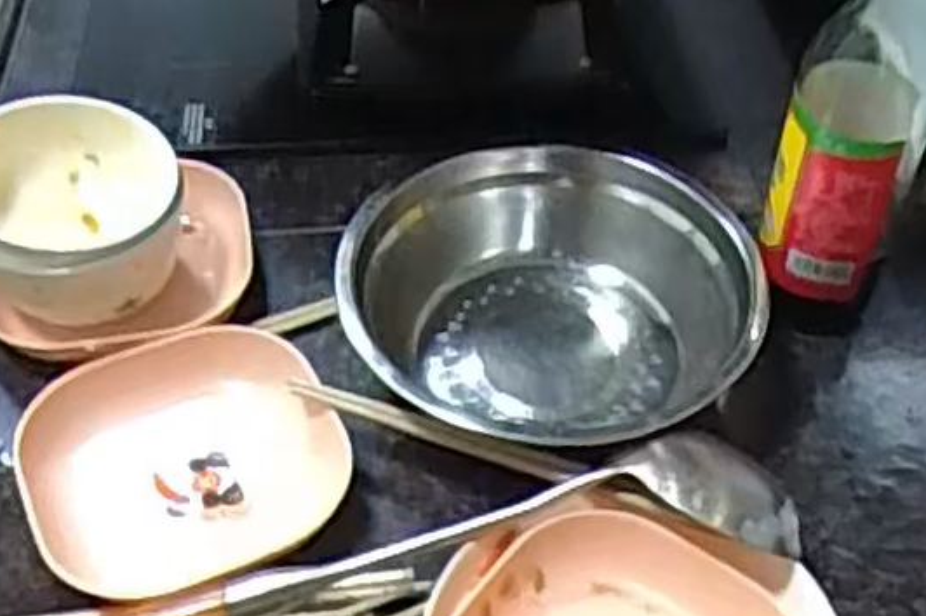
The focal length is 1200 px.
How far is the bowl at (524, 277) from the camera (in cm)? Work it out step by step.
Opposite edges: (334, 297), (769, 297)
Physical size ≈ 22.4 cm
Size in the image = 769 - 334 = 435 px
Depth = focal length × physical size / size in the image = 1200 × 22.4 / 435 = 61.8 cm
